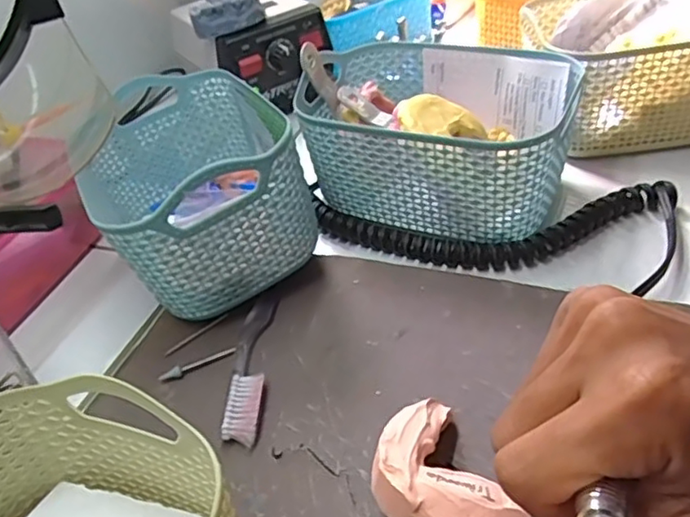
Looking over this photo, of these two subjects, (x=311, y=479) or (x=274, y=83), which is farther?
(x=274, y=83)

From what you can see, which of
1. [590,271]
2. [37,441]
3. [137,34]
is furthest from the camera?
[137,34]

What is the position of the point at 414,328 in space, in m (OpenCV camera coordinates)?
(0.039, 0.039, 0.337)

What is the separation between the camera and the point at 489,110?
42.6cm

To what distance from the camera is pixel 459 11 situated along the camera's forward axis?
0.663 metres

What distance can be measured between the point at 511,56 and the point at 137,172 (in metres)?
0.273

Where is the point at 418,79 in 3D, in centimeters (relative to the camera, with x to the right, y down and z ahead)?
(5.4, -13.0, 44.2)

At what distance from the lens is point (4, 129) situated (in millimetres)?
371

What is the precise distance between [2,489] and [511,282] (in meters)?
0.267

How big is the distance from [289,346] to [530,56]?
240 millimetres

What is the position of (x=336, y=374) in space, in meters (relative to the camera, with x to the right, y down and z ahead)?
(-0.004, 0.061, 0.319)

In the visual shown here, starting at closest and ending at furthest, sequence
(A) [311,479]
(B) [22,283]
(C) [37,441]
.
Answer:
(C) [37,441], (A) [311,479], (B) [22,283]

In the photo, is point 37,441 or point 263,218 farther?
point 263,218

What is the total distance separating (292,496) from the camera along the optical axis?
0.269 metres

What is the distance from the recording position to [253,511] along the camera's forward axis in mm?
266

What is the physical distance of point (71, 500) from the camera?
0.243 metres

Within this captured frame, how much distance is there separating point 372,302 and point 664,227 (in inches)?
7.13

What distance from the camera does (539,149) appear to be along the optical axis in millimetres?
322

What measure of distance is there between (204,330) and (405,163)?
0.152 m

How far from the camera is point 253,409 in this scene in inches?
11.76

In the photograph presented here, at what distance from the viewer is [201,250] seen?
317 mm

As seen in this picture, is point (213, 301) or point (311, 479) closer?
point (311, 479)

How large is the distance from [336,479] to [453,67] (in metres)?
0.290
